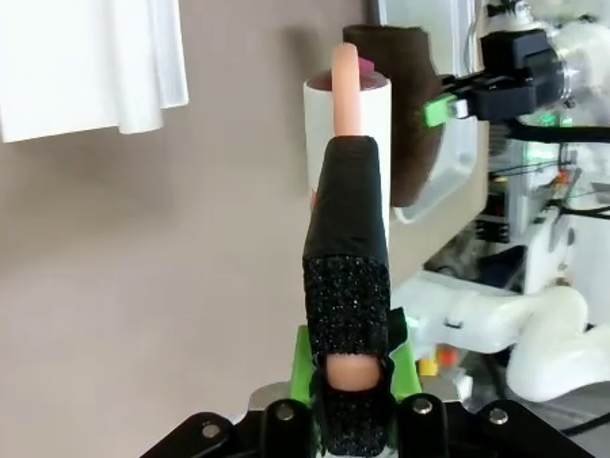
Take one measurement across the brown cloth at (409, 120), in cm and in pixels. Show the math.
Physical size ≈ 14.9 cm
Edges: (382, 26), (426, 179)
Size in pixels = √((426 − 382)² + (179 − 26)²) = 159 px
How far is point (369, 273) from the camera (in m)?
0.115
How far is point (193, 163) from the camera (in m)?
0.403
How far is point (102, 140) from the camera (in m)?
0.333
